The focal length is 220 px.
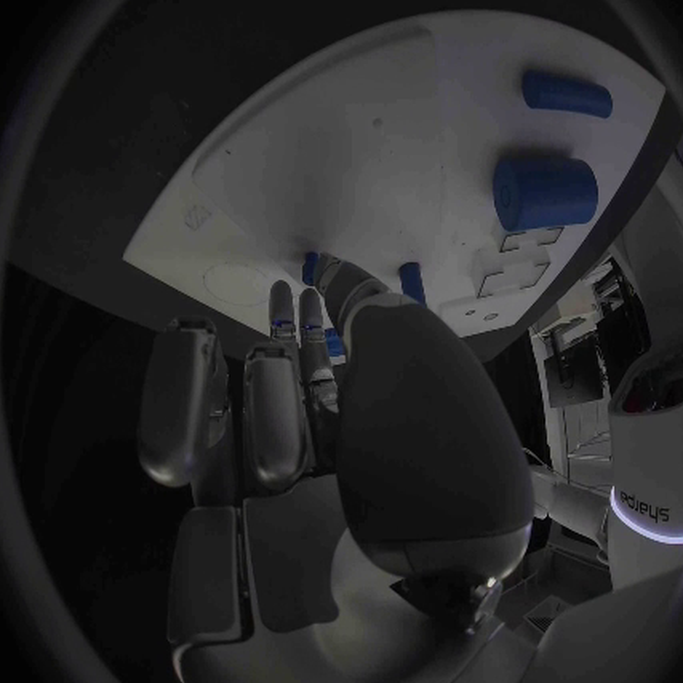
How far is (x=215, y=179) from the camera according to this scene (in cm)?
7.8

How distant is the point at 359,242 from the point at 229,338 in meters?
0.24

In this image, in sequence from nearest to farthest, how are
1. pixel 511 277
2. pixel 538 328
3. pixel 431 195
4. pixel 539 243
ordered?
pixel 431 195 < pixel 539 243 < pixel 511 277 < pixel 538 328

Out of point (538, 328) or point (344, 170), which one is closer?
point (344, 170)

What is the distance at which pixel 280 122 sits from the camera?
6.4cm

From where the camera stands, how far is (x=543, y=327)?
1.15 metres

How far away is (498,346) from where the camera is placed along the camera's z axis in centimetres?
48.1

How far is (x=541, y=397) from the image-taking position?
3.498 ft

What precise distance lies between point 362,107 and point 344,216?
1.98 inches

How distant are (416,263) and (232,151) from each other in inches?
5.02

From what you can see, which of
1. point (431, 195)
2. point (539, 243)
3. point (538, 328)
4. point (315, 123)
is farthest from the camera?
point (538, 328)

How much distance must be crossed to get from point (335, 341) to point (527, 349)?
156.9 cm

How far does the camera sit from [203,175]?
74 millimetres

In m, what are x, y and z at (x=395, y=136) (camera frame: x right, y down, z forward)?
(0.022, -0.069, 0.073)

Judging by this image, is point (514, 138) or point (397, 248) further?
point (397, 248)

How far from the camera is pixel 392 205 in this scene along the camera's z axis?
0.10m

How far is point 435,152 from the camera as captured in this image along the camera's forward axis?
0.08 meters

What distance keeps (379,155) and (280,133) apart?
0.139ft

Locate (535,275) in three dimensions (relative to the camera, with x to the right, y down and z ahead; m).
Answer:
(0.178, -0.050, 0.146)

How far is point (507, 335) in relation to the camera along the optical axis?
0.40 metres

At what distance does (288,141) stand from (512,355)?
164.4 centimetres

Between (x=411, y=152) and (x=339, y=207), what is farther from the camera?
(x=339, y=207)

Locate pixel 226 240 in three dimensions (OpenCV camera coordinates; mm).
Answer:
(-78, -54, 128)
